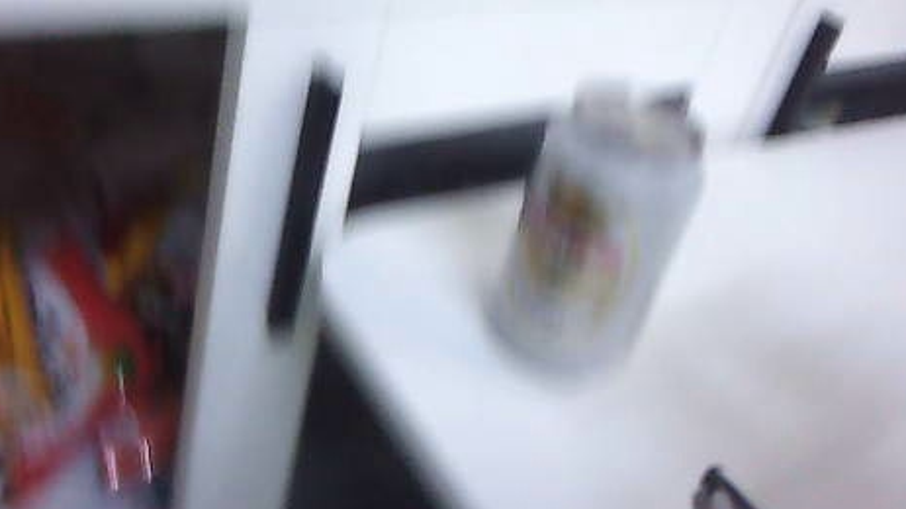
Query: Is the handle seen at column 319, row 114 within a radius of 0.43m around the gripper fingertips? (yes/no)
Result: Yes.
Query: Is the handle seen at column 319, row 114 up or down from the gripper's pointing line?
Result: Down.
